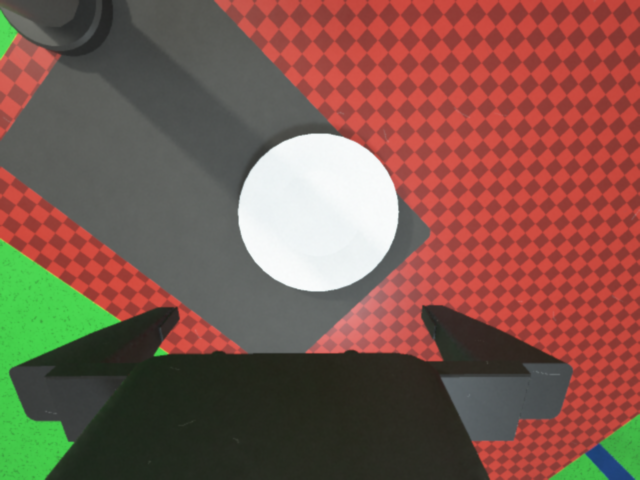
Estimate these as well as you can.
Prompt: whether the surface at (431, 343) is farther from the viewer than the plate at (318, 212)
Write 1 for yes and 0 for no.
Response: 1

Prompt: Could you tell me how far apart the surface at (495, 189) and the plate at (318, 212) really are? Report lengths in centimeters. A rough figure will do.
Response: roughly 20 centimeters

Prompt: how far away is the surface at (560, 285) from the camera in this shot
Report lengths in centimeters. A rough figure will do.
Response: Roughly 40 centimeters from the viewpoint.

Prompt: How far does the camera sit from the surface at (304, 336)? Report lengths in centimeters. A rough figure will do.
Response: Its depth is about 40 centimeters.

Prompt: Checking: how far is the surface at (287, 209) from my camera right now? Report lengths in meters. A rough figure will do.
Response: The surface at (287, 209) sits about 0.35 meters away.

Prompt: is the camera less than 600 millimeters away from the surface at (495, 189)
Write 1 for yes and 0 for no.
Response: 1

